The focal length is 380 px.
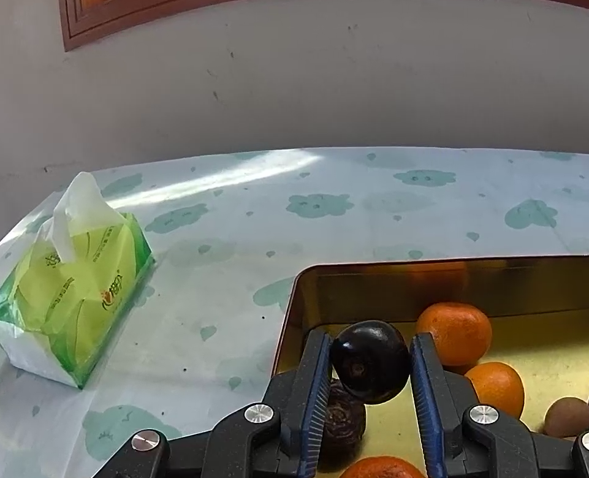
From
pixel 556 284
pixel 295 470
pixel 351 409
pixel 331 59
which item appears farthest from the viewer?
pixel 331 59

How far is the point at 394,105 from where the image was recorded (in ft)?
1.771

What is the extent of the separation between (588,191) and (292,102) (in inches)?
17.63

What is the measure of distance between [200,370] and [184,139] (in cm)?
52.6

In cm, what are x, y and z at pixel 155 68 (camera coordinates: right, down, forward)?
(-25.9, -29.5, 59.1)

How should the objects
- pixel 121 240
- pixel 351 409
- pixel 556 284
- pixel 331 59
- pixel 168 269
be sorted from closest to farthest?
pixel 351 409, pixel 556 284, pixel 121 240, pixel 168 269, pixel 331 59

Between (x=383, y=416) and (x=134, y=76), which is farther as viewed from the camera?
(x=134, y=76)

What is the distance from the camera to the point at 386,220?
1.072 ft

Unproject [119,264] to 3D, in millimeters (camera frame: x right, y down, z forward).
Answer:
(-133, 18, 263)

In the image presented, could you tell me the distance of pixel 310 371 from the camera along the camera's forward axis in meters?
0.099

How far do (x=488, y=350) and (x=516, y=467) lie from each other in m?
0.160

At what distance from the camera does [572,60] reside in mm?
416

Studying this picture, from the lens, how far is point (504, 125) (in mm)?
508

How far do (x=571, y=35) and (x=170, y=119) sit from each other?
687mm

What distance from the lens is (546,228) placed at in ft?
0.932

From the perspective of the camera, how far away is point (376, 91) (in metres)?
0.535

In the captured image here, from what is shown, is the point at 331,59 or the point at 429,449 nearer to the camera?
the point at 429,449

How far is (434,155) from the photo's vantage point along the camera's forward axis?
0.427 meters

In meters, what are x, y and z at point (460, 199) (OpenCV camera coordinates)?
(0.161, -0.040, 0.342)

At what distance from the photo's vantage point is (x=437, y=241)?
0.292 m

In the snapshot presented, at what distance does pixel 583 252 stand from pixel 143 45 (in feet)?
2.309

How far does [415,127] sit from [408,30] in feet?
0.509
